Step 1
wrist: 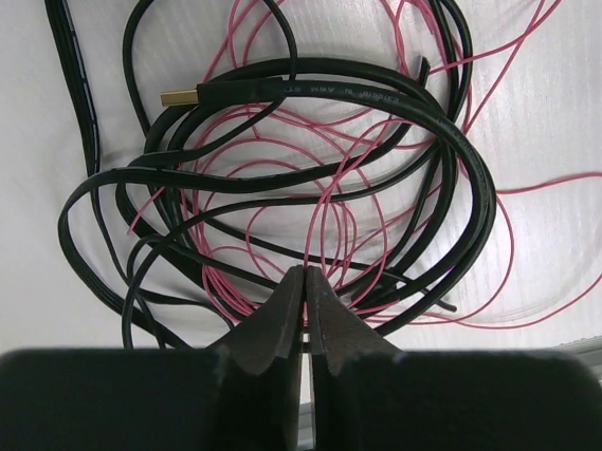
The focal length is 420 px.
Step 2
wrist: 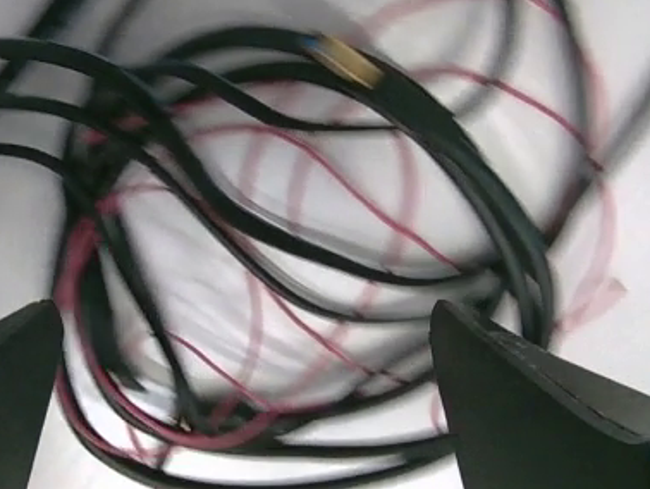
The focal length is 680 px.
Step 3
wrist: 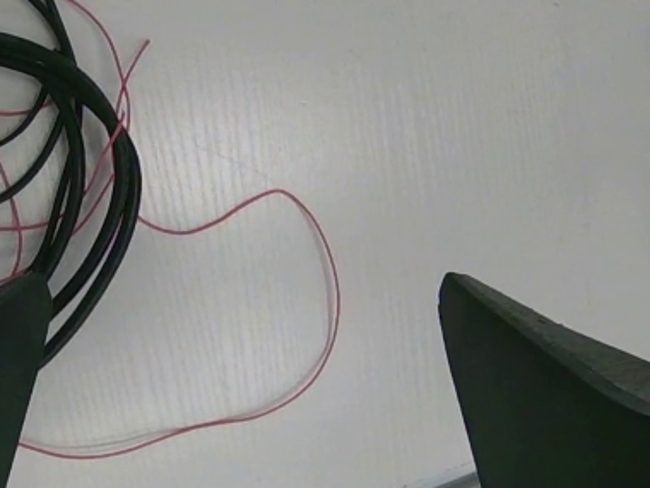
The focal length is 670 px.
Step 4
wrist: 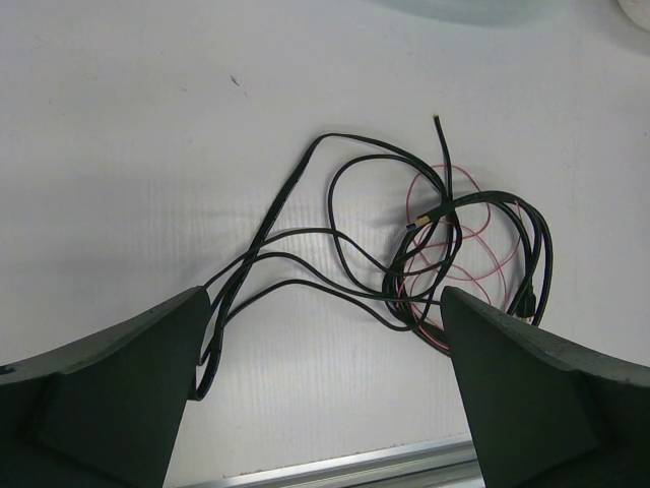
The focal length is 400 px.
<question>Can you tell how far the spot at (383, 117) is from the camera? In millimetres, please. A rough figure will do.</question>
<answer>Roughly 296 mm.</answer>
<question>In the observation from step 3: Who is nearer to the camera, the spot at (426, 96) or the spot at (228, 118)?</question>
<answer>Closer: the spot at (228, 118)</answer>
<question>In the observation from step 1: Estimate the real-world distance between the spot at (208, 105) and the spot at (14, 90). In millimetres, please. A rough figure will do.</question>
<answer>That's roughly 84 mm.</answer>
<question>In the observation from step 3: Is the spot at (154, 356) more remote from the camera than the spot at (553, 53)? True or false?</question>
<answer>false</answer>
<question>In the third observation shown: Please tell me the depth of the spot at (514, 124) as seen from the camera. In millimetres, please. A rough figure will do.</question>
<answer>347 mm or so.</answer>
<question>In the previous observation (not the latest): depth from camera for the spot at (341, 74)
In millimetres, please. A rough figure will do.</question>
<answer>Approximately 299 mm.</answer>
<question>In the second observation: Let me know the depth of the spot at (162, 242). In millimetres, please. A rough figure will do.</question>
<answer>Close to 182 mm.</answer>
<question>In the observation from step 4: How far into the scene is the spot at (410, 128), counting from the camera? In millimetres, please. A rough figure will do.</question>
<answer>303 mm.</answer>
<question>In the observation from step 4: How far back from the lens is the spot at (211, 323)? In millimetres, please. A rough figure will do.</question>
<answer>Around 262 mm.</answer>
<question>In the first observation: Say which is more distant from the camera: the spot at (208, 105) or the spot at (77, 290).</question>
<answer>Farther: the spot at (77, 290)</answer>
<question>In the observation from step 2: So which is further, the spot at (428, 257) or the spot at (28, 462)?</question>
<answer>Probably the spot at (428, 257).</answer>
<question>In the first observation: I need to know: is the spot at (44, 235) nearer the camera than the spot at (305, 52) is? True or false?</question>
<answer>false</answer>
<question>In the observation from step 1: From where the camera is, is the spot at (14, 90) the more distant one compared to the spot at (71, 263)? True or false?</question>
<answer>false</answer>
